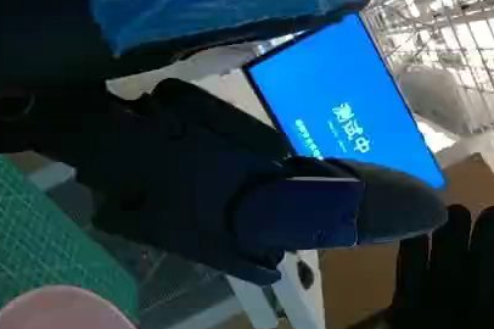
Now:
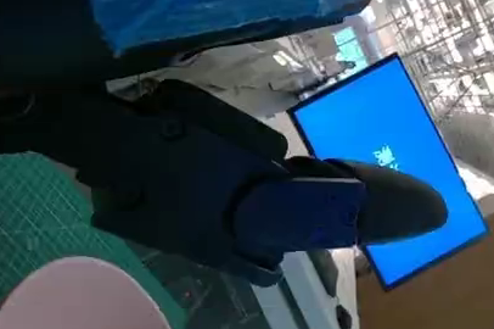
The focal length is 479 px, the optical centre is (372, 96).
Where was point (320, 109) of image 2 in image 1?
[277, 65]
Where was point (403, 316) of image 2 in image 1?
[364, 266]
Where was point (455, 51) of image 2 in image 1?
[413, 6]
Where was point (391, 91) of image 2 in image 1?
[349, 49]
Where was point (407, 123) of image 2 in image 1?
[366, 80]
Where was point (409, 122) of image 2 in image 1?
[368, 79]
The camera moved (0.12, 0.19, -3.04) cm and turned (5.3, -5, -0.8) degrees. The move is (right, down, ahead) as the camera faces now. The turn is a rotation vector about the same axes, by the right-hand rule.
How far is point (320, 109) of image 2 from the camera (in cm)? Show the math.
Match in image 1: (277, 65)
Lens distortion: small
Without the rotation = (277, 65) rotated by (-5.3, 5, 0.8) degrees = (320, 108)
Disparity in y = 108 - 109 = -1 px, too small to triangulate
Depth by eye: about 130.9 cm
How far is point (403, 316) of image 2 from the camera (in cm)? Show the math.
Match in image 1: (364, 266)
Lens distortion: small
Without the rotation = (364, 266) rotated by (-5.3, 5, 0.8) degrees = (404, 318)
Disparity in y = 318 - 316 = 2 px, too small to triangulate
Depth by eye: about 376.3 cm
